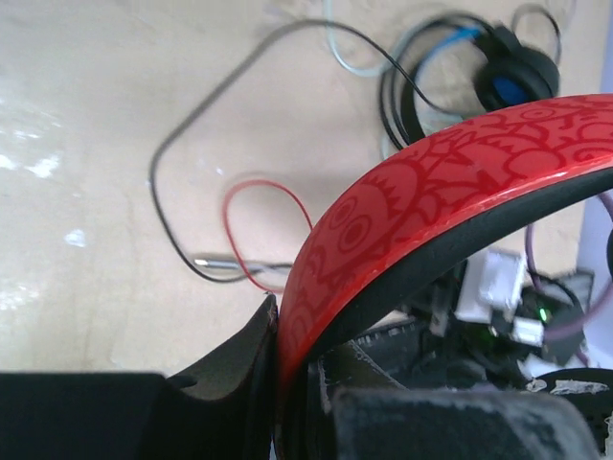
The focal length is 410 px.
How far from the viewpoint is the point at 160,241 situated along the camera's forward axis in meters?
0.434

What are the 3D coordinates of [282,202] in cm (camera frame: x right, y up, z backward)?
(-2.8, 3.1, -47.7)

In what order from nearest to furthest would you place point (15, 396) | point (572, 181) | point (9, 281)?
point (15, 396) → point (572, 181) → point (9, 281)

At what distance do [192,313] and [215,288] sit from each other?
38 millimetres

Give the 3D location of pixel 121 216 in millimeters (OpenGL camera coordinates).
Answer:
(-183, 14, -413)

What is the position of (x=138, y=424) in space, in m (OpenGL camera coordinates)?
(-0.015, -0.017, -0.037)

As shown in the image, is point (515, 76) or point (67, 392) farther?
point (515, 76)

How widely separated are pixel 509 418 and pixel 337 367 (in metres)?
0.057

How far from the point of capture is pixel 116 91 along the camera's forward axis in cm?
38.7

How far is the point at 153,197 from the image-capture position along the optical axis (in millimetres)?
421

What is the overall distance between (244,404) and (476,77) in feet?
1.892

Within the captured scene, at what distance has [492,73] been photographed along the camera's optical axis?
506mm

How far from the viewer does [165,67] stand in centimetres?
39.8

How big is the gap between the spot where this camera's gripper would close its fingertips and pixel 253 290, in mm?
348

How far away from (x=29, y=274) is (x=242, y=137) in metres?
0.243

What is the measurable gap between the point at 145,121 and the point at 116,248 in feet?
0.423

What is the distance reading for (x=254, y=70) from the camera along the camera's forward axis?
432mm

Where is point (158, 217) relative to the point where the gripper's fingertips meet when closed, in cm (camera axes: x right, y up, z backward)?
(-14.9, 4.0, -27.9)

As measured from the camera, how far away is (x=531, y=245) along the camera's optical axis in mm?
667

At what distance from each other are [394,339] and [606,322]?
17.73 inches

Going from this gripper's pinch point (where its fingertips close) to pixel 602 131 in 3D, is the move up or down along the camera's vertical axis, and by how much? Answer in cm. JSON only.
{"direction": "up", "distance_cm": 4.6}

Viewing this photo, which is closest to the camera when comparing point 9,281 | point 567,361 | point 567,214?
point 567,361

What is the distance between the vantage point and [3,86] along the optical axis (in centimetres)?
35.4

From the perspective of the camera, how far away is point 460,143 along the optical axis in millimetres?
92

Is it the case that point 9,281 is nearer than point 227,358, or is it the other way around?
point 227,358

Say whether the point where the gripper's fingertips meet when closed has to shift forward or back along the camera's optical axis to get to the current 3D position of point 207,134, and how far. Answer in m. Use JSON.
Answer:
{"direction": "forward", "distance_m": 0.280}
